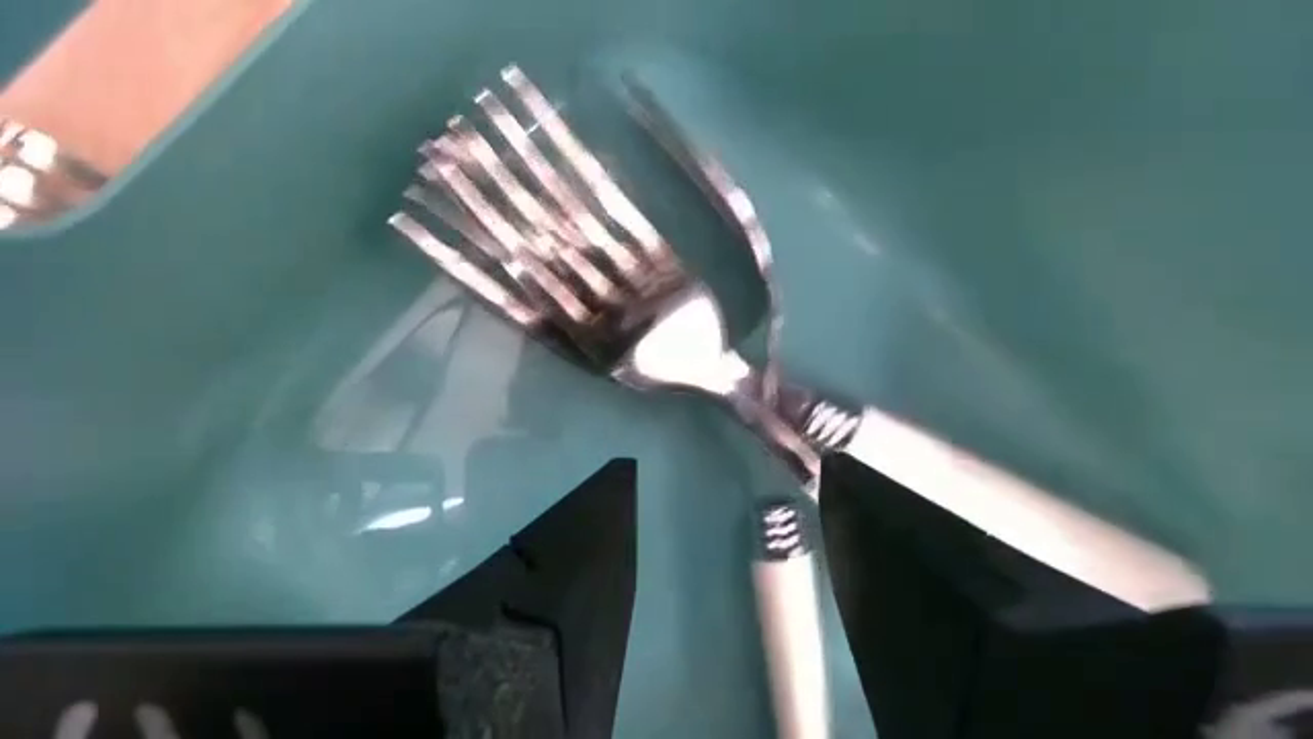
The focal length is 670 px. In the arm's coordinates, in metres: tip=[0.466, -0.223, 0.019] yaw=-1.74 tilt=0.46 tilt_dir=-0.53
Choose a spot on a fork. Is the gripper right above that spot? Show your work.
Fork: pixel (567, 259)
Spot straight below the gripper: (710, 476)
Error right in the image ≈ -0.027 m
Error up in the image ≈ 0.038 m
Image right, in the arm's axes = (cos(yaw), sin(yaw)) = (cos(-1.74), sin(-1.74)) = (-0.168, -0.986)
Image up, in the arm's axes = (-sin(yaw), cos(yaw)) = (0.986, -0.168)
Move = error right × image right + error up × image up = -0.027 × (-0.168, -0.986) + 0.038 × (0.986, -0.168) = (0.042, 0.020) m
New position = tip + move = (0.466, -0.223) + (0.042, 0.020) = (0.508, -0.203) m
Length of the move = √(0.042² + 0.020²) = 0.047 m
Lined up (within 0.02 m)? 0.047 ≥ 0.02, so no
